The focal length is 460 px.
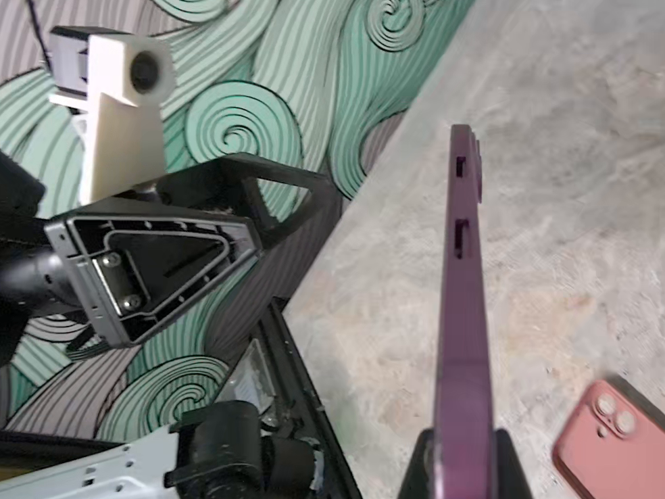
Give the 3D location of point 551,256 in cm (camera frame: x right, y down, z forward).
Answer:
(20.6, 0.8, 39.8)

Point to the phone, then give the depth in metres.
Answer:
[463, 320], 0.074 metres

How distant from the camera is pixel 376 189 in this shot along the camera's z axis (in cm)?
70.1

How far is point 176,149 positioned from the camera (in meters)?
0.710

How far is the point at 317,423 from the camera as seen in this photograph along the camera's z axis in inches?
23.65

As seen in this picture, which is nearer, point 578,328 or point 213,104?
point 578,328

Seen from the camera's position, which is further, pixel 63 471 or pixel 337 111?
pixel 337 111

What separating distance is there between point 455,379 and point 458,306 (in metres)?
0.014

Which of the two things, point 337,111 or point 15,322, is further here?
point 337,111

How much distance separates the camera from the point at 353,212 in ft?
2.395

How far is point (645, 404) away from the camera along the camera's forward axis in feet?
0.964

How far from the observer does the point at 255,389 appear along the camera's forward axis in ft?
2.490

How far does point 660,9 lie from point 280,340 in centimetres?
66.3

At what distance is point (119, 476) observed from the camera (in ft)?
1.576

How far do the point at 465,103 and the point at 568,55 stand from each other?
0.517ft

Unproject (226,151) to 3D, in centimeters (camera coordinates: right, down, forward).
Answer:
(-14.3, -13.8, 72.7)

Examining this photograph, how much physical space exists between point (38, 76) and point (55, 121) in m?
0.050

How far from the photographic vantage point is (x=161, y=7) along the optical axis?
2.056ft
